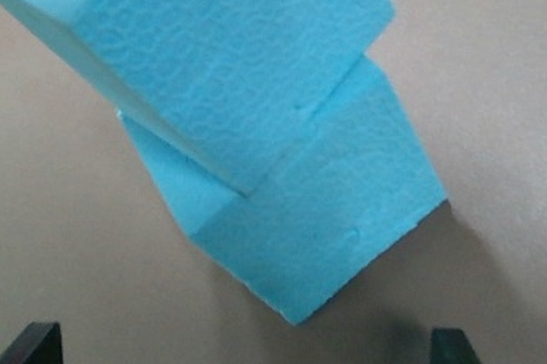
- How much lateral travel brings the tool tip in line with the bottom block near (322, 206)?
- right 18 millimeters
